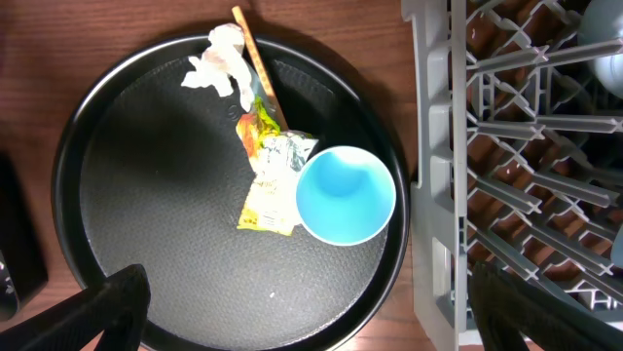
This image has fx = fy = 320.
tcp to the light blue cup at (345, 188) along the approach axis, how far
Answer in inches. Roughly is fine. 8 inches
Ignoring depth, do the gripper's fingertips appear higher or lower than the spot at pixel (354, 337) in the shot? higher
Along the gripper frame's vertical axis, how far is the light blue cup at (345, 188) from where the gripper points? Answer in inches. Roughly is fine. down 3 inches
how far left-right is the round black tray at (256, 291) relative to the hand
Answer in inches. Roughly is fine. left 2 inches
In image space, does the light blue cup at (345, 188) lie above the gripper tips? yes
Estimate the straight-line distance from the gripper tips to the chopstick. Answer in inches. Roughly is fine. 10 inches
